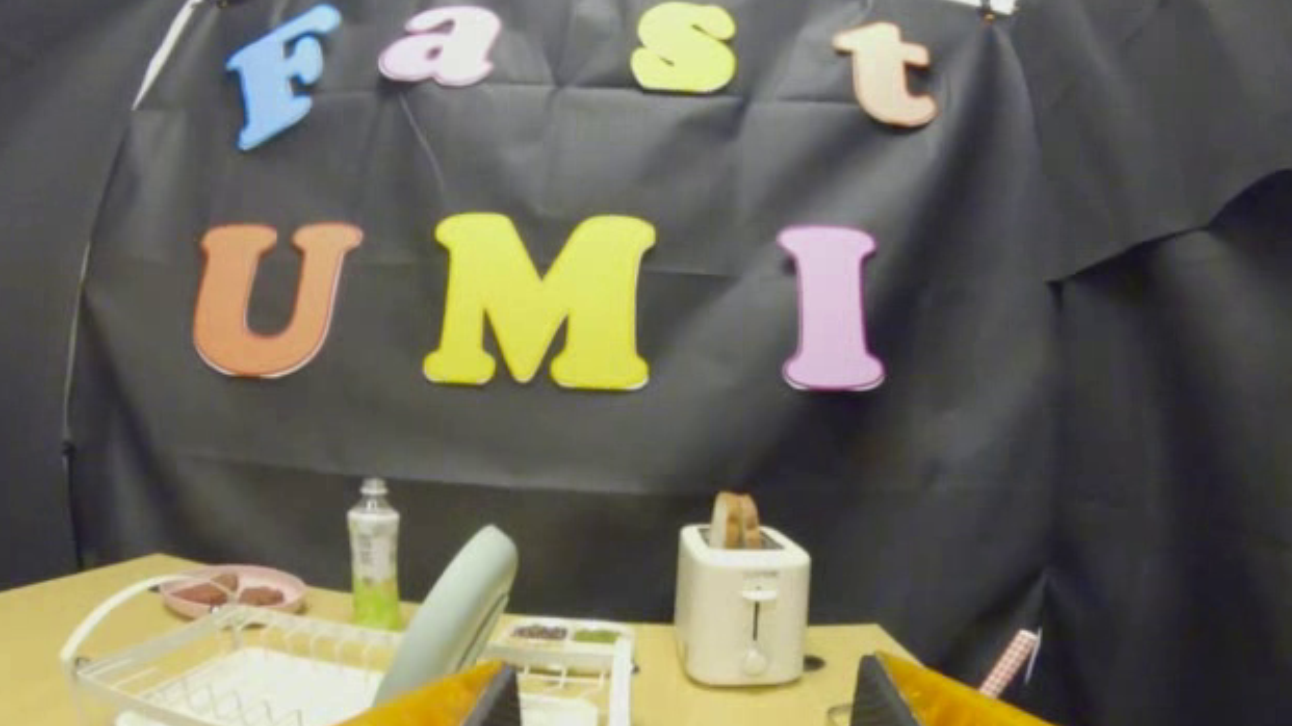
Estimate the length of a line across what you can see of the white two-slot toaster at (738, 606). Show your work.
Physical size: about 13.2 cm
Opposite edges: (677, 603), (806, 611)
Size in the image = sqrt((806 - 677)^2 + (611 - 603)^2) = 129 px
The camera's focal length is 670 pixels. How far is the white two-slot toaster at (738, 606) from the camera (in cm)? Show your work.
Depth = focal length * physical size / size in the image = 670 * 13.2 / 129 = 68.6 cm
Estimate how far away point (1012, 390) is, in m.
1.034
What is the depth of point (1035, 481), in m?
1.019
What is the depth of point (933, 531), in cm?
102.2
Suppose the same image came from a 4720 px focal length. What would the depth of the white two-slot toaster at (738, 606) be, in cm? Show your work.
Depth = focal length * physical size / size in the image = 4720 * 13.2 / 129 = 483.0 cm
